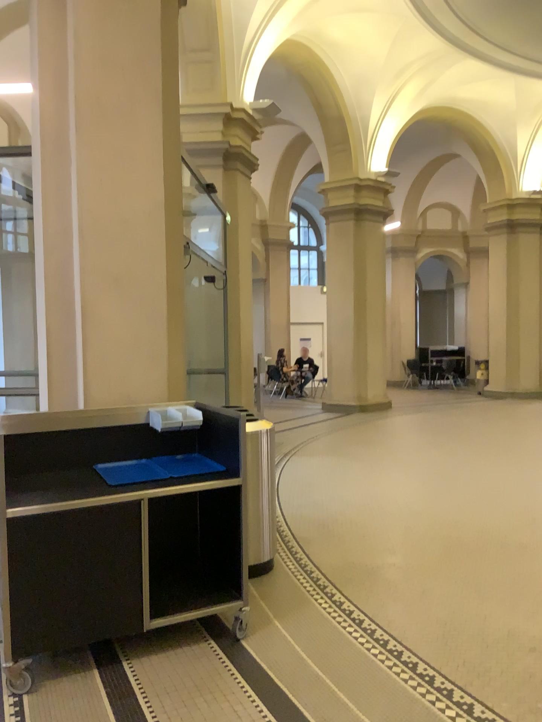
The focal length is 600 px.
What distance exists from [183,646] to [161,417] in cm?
127

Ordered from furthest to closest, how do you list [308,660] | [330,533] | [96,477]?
[330,533] > [96,477] > [308,660]

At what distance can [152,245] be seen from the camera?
3816mm

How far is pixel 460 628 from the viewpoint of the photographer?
323 cm

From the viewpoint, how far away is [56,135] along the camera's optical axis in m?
3.72

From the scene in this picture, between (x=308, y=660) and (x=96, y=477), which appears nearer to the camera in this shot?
(x=308, y=660)

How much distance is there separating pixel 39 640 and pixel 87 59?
319 centimetres

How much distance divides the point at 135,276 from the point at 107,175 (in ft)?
2.07

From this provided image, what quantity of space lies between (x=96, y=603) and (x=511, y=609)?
2303 millimetres

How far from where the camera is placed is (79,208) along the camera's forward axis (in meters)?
3.69

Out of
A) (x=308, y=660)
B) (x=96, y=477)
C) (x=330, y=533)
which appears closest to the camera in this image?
(x=308, y=660)

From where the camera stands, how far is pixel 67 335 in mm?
3793

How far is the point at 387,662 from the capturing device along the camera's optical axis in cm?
291

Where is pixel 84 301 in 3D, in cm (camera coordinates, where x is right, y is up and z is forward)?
(-115, 35, 370)

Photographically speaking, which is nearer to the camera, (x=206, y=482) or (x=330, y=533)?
(x=206, y=482)

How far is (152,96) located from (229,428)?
2.14 m

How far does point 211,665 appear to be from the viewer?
291 centimetres

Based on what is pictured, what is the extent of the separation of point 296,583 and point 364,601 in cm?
47

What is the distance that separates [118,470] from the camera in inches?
131

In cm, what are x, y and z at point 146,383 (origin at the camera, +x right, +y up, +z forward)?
(-80, -16, 385)

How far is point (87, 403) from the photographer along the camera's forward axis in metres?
3.69

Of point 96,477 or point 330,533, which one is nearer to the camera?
point 96,477

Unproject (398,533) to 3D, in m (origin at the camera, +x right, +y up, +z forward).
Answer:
(0.98, -1.36, 4.69)
